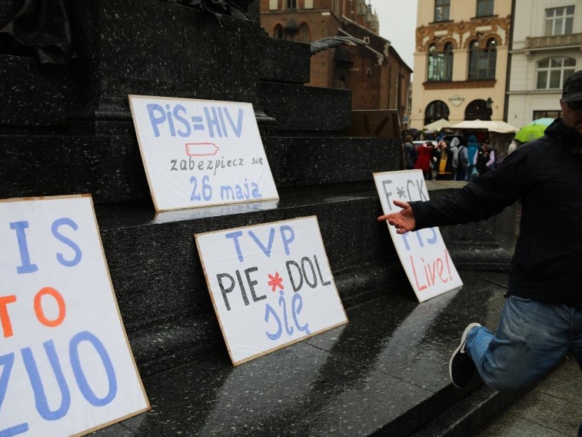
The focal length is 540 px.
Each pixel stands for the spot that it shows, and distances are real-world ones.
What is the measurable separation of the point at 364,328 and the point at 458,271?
191 centimetres

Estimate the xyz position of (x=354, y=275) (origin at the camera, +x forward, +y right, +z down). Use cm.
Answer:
(384, 45, 40)

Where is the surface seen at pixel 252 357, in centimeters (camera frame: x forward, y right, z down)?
(279, -20, 72)

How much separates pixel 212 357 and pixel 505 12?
136 feet

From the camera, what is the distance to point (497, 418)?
2.94 m

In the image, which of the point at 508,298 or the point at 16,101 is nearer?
the point at 508,298

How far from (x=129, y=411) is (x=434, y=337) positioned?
1881 millimetres

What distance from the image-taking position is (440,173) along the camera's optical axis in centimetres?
1467

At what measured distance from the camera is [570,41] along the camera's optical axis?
116 ft

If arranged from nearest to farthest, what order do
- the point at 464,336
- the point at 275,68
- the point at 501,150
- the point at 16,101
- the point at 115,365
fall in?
the point at 115,365
the point at 464,336
the point at 16,101
the point at 275,68
the point at 501,150

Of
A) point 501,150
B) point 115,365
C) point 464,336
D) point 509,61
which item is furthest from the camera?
point 509,61

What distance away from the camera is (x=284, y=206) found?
3.37m

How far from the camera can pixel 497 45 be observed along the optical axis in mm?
38554

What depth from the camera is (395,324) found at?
136 inches

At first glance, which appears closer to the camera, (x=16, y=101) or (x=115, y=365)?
(x=115, y=365)

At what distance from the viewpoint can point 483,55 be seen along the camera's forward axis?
1549 inches

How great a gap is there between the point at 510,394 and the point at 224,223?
6.14 feet

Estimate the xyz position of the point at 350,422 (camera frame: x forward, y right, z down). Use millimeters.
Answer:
(2243, 247, 853)

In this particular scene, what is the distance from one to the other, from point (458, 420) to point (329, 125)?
3.50 metres

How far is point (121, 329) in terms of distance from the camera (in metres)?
2.32

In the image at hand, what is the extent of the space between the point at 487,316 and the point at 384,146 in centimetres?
204

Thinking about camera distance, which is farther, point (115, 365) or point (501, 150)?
point (501, 150)

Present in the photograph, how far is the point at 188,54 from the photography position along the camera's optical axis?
149 inches
